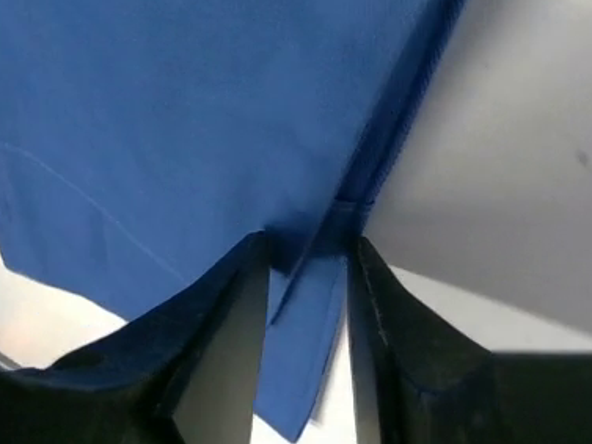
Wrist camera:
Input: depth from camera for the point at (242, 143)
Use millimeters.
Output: ~139 mm
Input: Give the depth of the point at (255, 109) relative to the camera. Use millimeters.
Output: ~129 mm
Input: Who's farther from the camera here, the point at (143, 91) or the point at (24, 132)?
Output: the point at (24, 132)
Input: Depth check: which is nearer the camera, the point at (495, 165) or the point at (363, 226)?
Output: the point at (495, 165)
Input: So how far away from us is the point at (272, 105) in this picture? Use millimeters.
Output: ~126 mm
